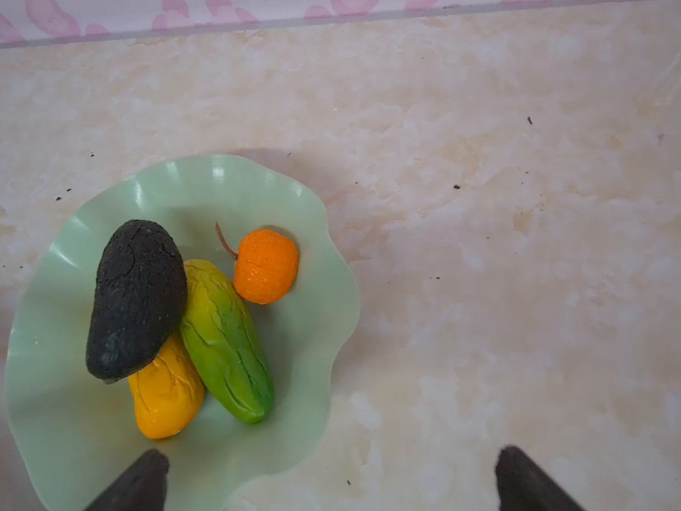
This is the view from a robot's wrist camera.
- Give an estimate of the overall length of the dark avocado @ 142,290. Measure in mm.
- 87 mm.
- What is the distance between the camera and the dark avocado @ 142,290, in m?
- 0.217 m.
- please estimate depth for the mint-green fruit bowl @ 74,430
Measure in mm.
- 234 mm.
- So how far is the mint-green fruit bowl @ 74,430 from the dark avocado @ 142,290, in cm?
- 9.9 cm.
